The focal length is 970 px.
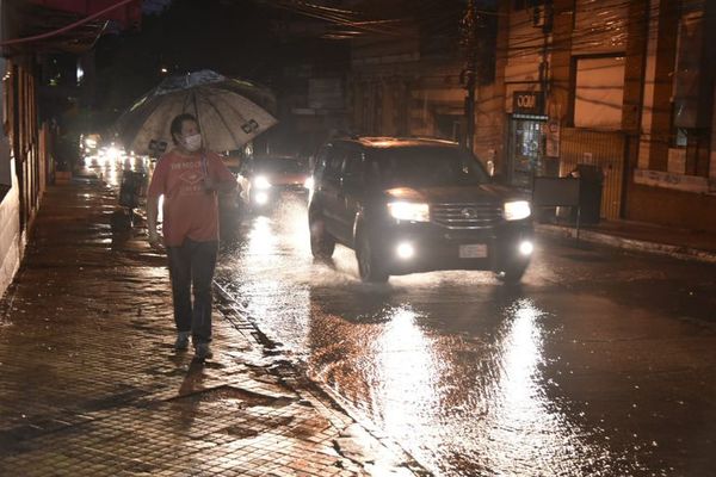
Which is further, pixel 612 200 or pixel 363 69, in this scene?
pixel 363 69

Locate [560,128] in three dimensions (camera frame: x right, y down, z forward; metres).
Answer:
(5.26, -2.87, 25.30)

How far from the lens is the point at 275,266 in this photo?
14.1 metres

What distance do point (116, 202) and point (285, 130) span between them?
31.3 metres

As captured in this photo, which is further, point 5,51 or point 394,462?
point 5,51

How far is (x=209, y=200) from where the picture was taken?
8258 millimetres

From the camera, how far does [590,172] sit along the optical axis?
22094 mm

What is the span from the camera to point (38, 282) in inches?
476

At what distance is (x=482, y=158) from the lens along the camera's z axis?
101ft

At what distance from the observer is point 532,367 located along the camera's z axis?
8.26 meters

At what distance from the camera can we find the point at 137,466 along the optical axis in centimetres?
559

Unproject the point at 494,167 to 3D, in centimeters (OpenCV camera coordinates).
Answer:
(411, -214, 2931)

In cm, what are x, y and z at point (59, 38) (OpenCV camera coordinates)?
(-438, -293, 1426)

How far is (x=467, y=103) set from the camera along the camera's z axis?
27703 mm

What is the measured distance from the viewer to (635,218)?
2203 centimetres

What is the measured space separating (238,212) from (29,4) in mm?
9400

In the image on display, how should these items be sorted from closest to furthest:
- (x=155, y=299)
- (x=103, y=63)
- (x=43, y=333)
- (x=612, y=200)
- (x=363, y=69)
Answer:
(x=43, y=333) → (x=155, y=299) → (x=612, y=200) → (x=363, y=69) → (x=103, y=63)

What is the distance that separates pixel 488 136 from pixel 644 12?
8.86 metres

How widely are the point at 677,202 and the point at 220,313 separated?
12970 millimetres

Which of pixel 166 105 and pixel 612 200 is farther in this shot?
pixel 612 200

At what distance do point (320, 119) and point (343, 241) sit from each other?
38455mm

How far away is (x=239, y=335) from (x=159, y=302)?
193cm

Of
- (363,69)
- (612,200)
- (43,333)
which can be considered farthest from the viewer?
(363,69)
